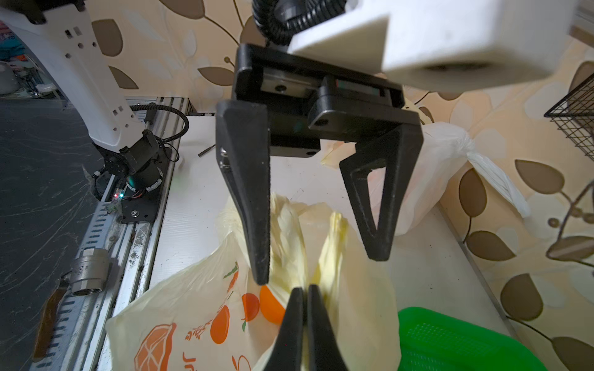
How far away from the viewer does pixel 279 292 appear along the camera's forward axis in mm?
120

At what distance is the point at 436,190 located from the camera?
0.442 m

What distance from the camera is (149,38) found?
0.564m

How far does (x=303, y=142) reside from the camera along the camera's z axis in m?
0.145

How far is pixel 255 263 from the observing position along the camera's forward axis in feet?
0.339

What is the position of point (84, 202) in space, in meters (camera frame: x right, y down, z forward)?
(-0.479, 0.044, 0.458)

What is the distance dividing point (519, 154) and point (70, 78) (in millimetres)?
787

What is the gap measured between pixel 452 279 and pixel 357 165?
0.496m

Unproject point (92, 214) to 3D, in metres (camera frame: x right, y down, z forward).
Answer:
(-0.451, 0.066, 0.446)

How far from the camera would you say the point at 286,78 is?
10.1cm

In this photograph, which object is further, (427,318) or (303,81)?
(427,318)

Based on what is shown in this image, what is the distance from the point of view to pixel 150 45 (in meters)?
0.578

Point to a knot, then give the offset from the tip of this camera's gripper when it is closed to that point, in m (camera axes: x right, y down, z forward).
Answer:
[467, 146], offset (0.329, -0.116, 0.318)

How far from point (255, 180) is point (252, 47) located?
5.6cm

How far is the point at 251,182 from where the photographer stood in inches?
3.73

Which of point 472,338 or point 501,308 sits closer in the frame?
point 472,338

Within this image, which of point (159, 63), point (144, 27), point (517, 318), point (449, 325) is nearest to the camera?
point (449, 325)

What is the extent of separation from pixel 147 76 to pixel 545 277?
1.090 m
